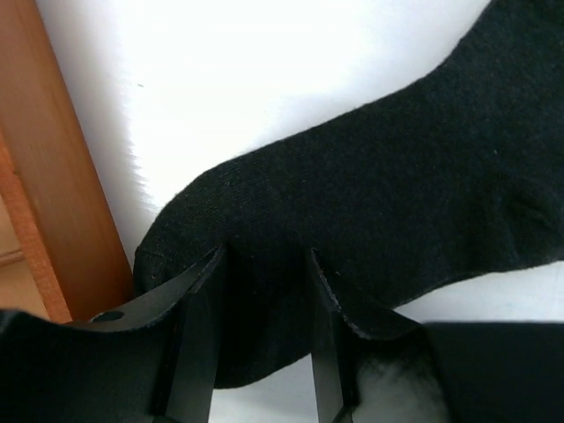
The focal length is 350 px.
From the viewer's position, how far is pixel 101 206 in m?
0.14

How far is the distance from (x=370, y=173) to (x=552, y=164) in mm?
74

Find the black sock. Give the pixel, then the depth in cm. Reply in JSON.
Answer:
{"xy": [397, 176], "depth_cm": 13.9}

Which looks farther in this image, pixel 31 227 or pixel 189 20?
pixel 189 20

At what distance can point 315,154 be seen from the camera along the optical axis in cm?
13.9

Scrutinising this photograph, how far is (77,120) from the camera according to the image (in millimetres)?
144

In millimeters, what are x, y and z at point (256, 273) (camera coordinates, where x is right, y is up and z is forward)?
(-10, -25, 143)

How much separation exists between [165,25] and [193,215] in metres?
0.08

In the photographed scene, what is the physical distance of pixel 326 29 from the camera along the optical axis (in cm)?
14.2

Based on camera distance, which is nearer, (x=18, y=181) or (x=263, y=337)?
(x=18, y=181)

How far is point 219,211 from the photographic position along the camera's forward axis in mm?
141

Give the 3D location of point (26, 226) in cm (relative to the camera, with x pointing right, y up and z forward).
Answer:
(-8.0, -0.4, 10.7)

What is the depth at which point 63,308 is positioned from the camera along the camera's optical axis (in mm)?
111

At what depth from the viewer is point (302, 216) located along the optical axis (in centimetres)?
14.0

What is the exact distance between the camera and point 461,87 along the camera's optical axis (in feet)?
0.44

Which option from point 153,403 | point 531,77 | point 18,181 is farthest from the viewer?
point 531,77

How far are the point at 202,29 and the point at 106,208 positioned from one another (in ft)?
0.28
